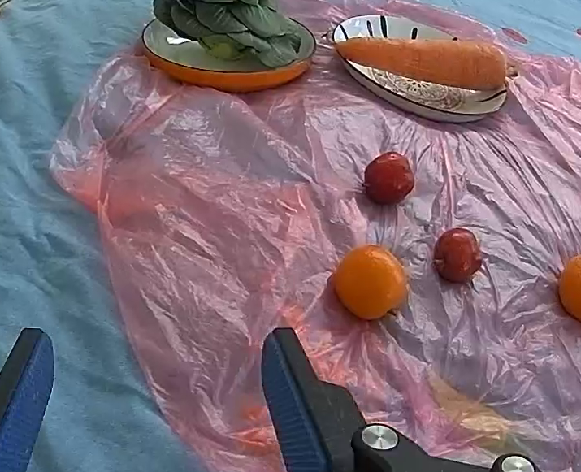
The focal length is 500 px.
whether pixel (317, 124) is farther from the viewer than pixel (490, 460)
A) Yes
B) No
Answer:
A
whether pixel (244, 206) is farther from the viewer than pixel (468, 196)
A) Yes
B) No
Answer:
B
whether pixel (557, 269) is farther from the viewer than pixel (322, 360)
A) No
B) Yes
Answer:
B
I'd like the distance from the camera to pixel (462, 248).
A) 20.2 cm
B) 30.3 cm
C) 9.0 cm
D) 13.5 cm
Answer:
B
